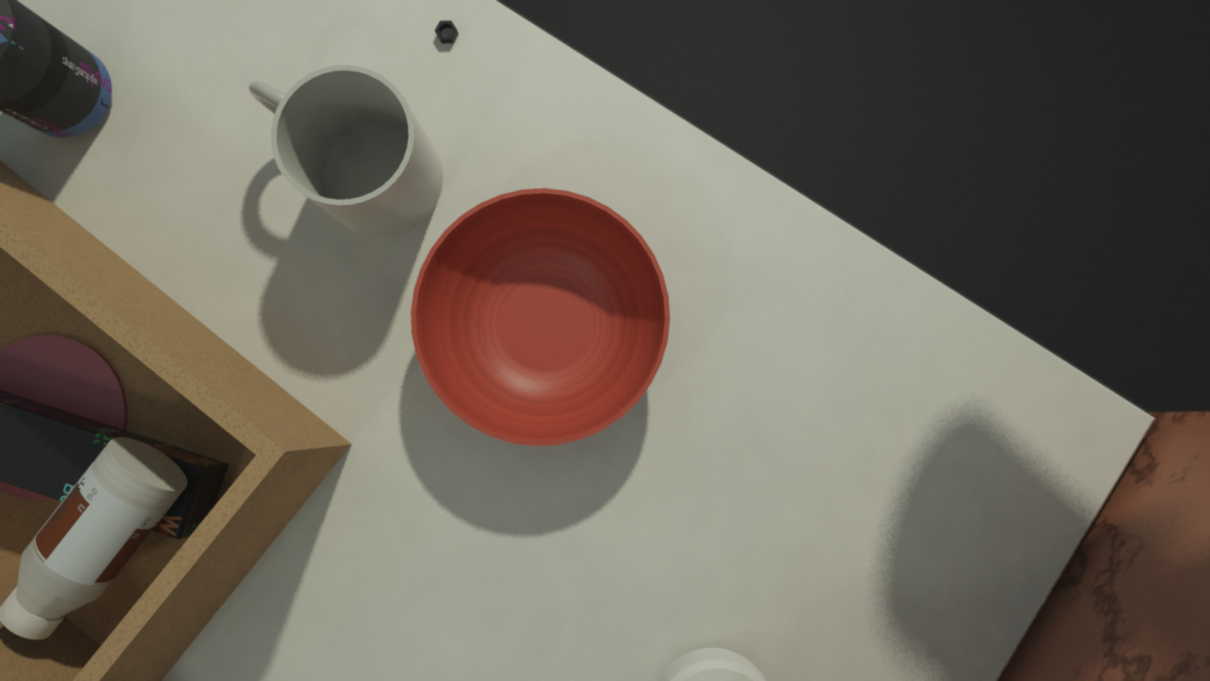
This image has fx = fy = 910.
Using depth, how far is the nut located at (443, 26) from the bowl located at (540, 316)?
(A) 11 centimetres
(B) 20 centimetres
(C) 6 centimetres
(B) 20 centimetres
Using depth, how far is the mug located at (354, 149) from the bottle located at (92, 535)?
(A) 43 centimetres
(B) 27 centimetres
(B) 27 centimetres
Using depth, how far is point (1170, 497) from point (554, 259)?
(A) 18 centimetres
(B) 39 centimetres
(B) 39 centimetres
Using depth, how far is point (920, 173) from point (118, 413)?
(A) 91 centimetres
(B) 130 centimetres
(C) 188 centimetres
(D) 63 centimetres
(B) 130 centimetres
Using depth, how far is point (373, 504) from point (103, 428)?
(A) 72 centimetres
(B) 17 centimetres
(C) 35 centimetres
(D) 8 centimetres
(B) 17 centimetres
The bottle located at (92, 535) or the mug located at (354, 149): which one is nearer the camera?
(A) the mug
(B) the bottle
(B) the bottle
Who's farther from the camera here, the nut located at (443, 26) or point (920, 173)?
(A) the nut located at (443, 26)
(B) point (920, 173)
(B) point (920, 173)
